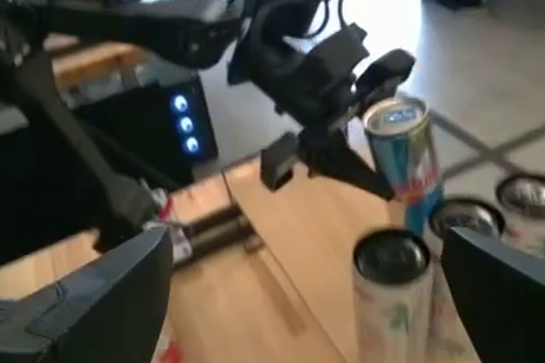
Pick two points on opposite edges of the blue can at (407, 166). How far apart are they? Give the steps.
Actual size ≈ 4.5 cm
Edges: (381, 173), (436, 159)
Size in the image = √((436 − 381)² + (173 − 159)²) = 57 px
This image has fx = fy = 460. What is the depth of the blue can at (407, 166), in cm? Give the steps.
Depth = focal length × actual size ÷ size in the image = 460 × 4.5 ÷ 57 = 36.3 cm
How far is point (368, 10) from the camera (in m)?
3.859
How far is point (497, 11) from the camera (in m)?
3.390
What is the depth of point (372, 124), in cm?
37.2
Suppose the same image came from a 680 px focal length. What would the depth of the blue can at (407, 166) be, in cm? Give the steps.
Depth = focal length × actual size ÷ size in the image = 680 × 4.5 ÷ 57 = 53.7 cm
